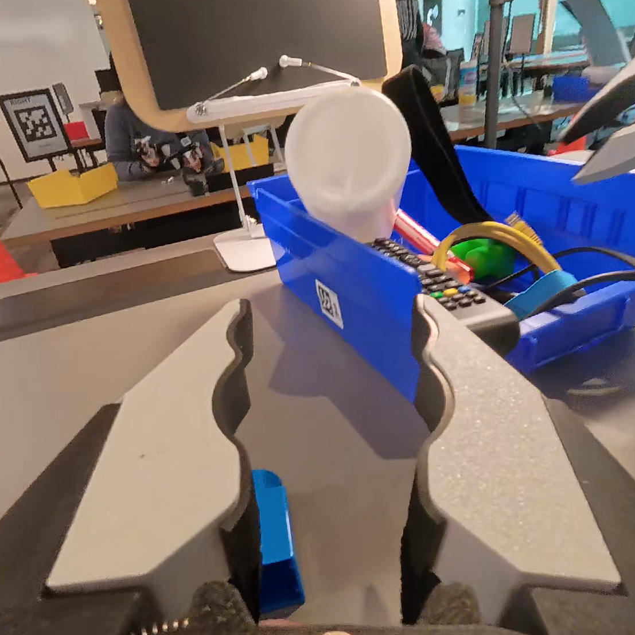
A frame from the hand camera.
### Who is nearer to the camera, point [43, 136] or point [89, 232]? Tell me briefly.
Should be point [89, 232].

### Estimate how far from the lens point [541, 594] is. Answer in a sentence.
I'd say 5.7 centimeters.

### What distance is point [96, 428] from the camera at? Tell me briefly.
Depth: 8.7 centimeters.

